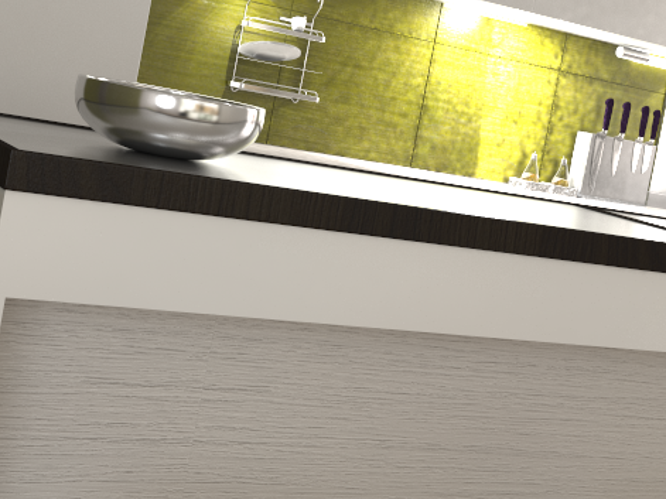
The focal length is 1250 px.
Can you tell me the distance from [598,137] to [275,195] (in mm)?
2587

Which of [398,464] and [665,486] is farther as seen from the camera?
[665,486]

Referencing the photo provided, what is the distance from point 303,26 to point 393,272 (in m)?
1.90

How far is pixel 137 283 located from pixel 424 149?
7.90 ft

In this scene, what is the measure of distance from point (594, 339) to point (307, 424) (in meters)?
0.51

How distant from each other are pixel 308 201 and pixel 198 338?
1.12 ft

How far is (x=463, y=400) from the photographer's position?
232 cm

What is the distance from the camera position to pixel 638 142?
169 inches

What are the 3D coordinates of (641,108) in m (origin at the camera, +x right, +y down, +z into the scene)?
(1.11, -0.51, 4.46)

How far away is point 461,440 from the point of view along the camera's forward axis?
7.65 ft

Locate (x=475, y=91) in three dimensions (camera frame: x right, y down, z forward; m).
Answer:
(0.47, -0.52, 4.12)

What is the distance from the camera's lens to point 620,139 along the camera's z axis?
4.24m

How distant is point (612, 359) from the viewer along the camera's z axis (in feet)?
8.09

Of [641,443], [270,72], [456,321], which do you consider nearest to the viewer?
[456,321]

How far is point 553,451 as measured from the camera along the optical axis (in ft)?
8.01

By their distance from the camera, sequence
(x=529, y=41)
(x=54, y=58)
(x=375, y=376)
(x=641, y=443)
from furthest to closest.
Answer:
(x=529, y=41)
(x=54, y=58)
(x=641, y=443)
(x=375, y=376)

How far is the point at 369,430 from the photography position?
7.33 ft

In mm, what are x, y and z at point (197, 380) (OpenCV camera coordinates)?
(-219, 211, 2062)

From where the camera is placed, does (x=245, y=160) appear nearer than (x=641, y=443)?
Yes

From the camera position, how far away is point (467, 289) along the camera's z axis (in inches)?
79.5

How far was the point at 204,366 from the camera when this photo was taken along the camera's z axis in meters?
2.06

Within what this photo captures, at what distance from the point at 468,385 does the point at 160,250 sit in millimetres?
777

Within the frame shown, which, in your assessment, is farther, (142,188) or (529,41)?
(529,41)
